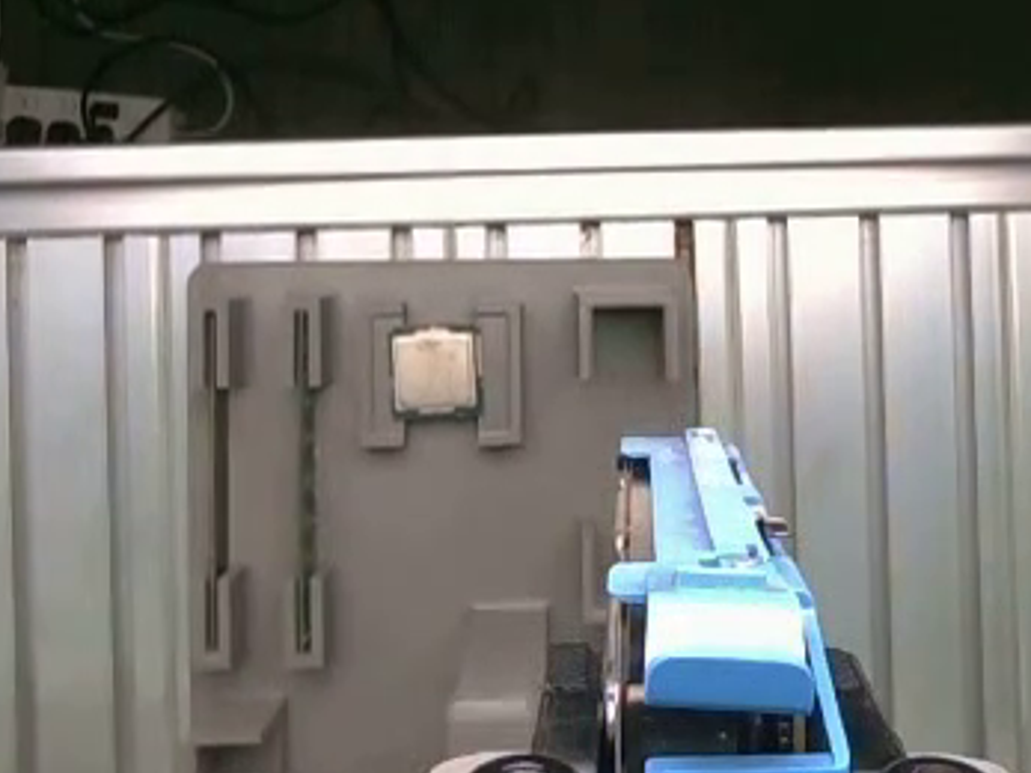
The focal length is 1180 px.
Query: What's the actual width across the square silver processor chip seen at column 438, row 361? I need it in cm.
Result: About 3.3cm.
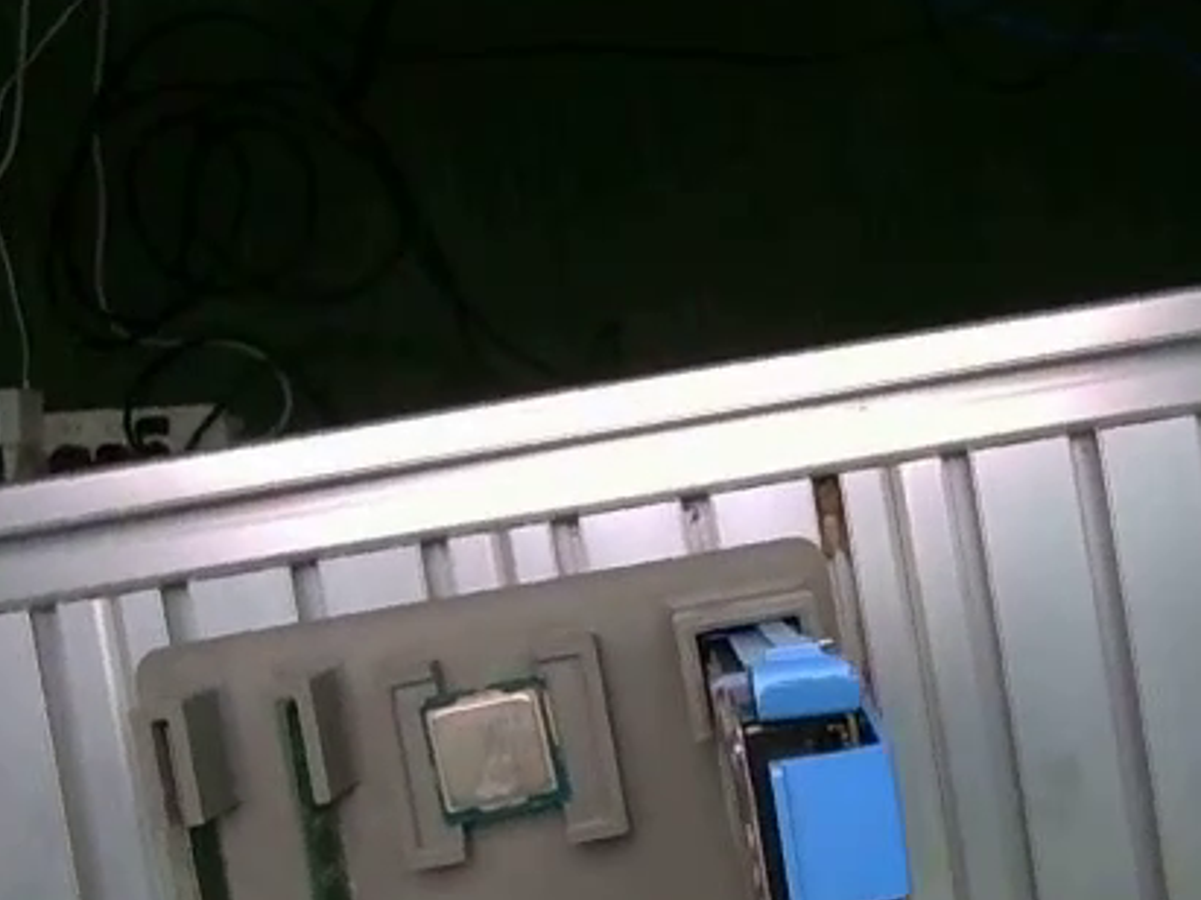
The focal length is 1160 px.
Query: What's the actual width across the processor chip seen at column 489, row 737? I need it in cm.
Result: About 3.4cm.
